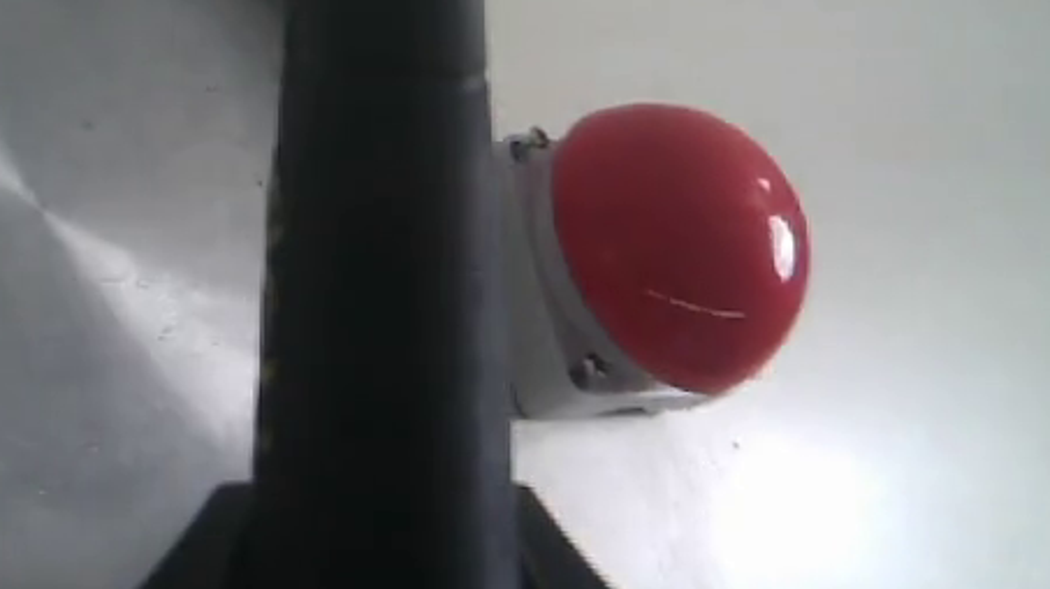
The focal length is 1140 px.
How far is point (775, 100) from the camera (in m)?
0.523
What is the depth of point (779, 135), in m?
0.514
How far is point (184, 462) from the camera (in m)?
0.269
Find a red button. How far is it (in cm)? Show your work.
Pixel: (680, 221)
Edge pixels: (600, 111), (765, 360)
Size in pixels = √((765 - 600)² + (360 - 111)²) = 299 px
True size ≈ 8.9 cm
Distance = focal length · true size / size in pixels = 1140 · 8.9 / 299 = 33.9 cm
